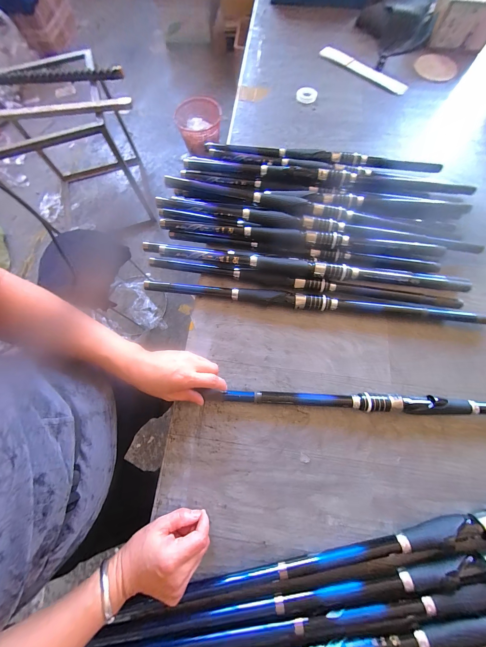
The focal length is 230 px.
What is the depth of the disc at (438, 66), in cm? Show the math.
Edge pixels: (413, 67), (457, 67)
Actual size ≈ 11.9 cm
Size in the image = 457 − 413 = 44 px
Depth = focal length × actual size / size in the image = 230 × 11.9 / 44 = 62.2 cm
